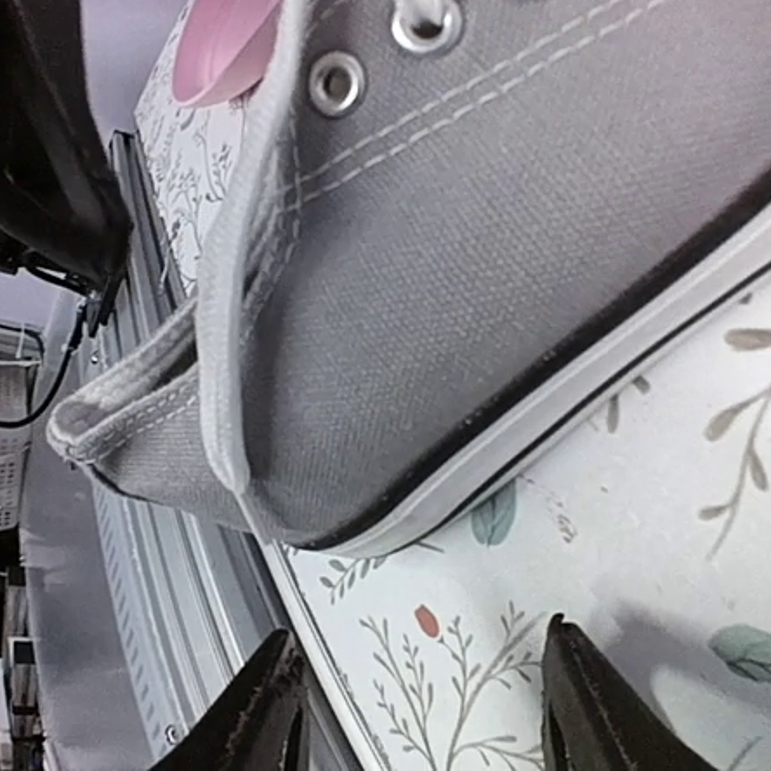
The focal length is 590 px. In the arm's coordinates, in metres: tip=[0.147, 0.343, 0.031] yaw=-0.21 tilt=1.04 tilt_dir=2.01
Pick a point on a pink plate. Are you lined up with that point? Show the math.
Pink plate: at (226, 42)
Going straight down, the gripper lands at: (509, 635)
Error right in the image ≈ -0.167 m
Error up in the image ≈ 0.293 m
Image right, in the arm's axes = (cos(yaw), sin(yaw)) = (cos(-0.21), sin(-0.21)) = (0.978, -0.208)
Image up, in the arm's axes = (-sin(yaw), cos(yaw)) = (0.208, 0.978)
Move = error right × image right + error up × image up = -0.167 × (0.978, -0.208) + 0.293 × (0.208, 0.978) = (-0.102, 0.321) m
Goal = tip + move = (0.147, 0.343) + (-0.102, 0.321) = (0.045, 0.664) m
Length of the move = √((-0.102)² + 0.321²) = 0.337 m
Lined up (within 0.02 m)? 0.337 ≥ 0.02, so no
